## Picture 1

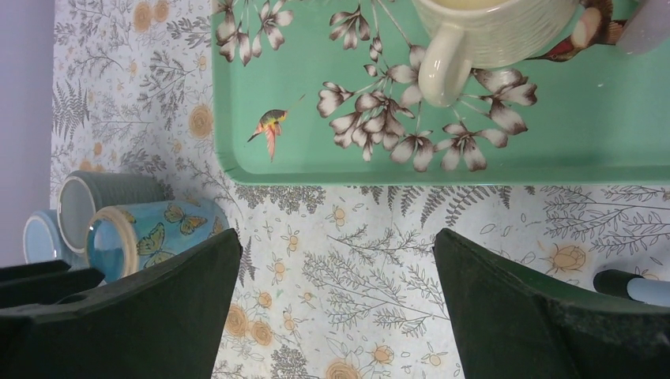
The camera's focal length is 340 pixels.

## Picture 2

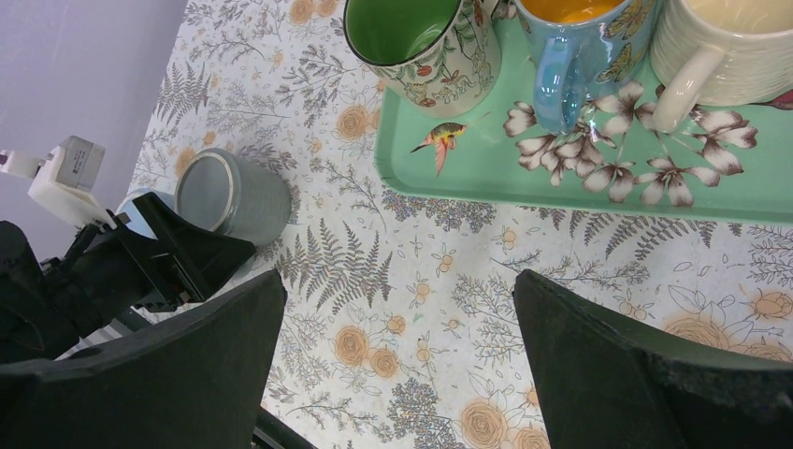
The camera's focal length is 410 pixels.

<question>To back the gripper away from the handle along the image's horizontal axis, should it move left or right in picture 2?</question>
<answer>left</answer>
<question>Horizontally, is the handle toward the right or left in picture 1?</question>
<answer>right</answer>
